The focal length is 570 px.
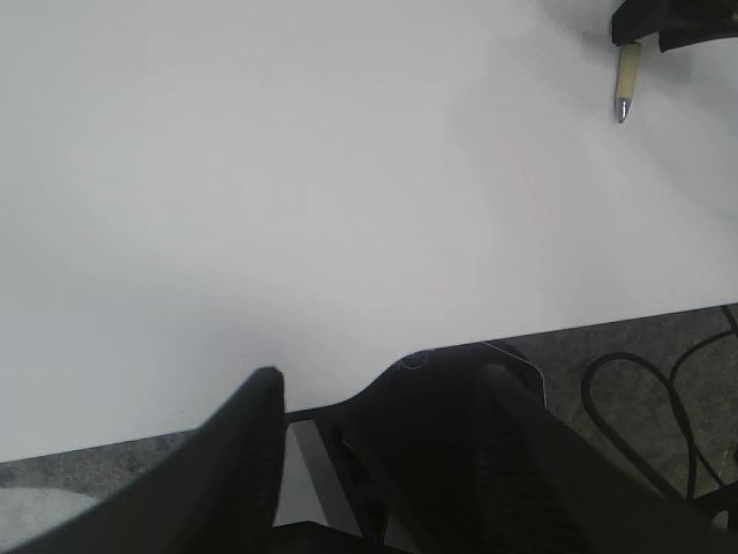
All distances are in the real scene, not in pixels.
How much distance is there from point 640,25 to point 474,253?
0.568ft

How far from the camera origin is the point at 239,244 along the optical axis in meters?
0.34

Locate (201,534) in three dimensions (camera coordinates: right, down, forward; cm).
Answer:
(-1.9, 3.2, 6.6)

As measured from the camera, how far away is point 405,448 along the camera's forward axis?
803 millimetres

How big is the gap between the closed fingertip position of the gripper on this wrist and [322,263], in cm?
23.1

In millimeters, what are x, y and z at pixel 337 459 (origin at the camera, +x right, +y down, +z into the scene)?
(-49, 304, 859)

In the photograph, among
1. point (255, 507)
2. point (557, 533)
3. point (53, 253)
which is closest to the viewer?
point (557, 533)

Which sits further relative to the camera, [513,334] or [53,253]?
[513,334]

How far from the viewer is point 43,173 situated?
1.022ft

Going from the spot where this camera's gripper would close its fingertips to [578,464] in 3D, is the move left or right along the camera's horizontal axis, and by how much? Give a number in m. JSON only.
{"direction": "right", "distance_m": 0.027}

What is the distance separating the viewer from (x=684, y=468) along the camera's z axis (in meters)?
1.54

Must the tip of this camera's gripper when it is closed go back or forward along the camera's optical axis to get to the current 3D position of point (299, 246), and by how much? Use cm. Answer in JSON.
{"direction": "forward", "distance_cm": 22.4}

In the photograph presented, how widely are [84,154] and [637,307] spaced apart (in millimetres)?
370

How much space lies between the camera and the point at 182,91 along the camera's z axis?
328 mm

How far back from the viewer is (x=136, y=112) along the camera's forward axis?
0.32 meters

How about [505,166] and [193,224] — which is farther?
[505,166]

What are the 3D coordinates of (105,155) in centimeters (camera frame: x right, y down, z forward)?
(-14.7, -5.7, 31.9)

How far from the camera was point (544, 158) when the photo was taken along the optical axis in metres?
0.38

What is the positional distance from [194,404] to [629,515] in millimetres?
299

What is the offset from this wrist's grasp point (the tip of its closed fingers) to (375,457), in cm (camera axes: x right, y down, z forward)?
(0.6, 24.5, 67.1)

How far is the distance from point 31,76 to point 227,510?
31.3 cm

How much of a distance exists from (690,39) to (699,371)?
1.45 meters

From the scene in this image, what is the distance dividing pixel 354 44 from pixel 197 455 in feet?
1.02

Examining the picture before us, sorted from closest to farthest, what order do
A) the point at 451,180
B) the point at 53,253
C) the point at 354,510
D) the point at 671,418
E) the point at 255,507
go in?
1. the point at 255,507
2. the point at 53,253
3. the point at 451,180
4. the point at 354,510
5. the point at 671,418

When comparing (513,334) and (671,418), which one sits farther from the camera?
(671,418)

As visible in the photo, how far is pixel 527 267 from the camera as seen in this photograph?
38.0 cm

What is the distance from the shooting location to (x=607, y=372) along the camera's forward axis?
1481 millimetres
